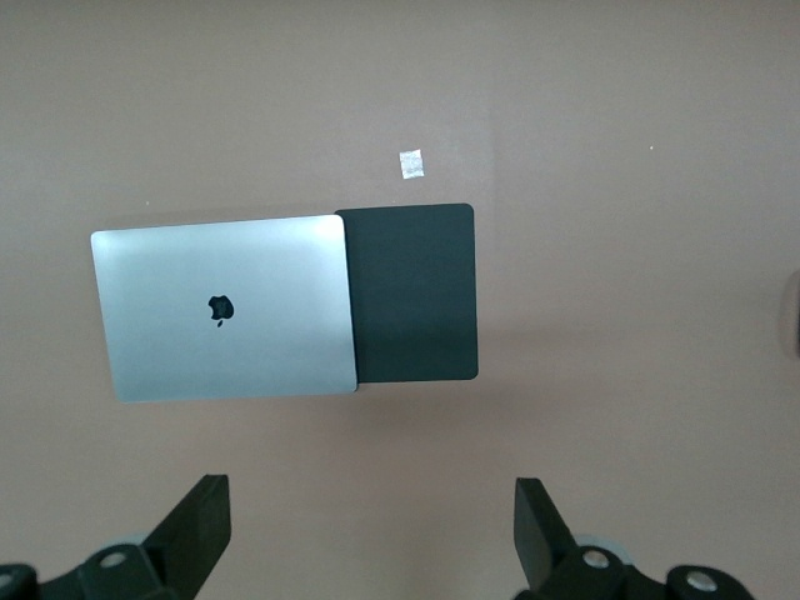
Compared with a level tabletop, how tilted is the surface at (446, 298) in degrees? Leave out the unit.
0
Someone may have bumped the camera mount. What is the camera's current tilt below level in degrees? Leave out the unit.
81
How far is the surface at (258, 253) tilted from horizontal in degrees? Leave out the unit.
0
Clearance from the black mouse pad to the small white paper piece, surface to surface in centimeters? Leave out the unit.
3
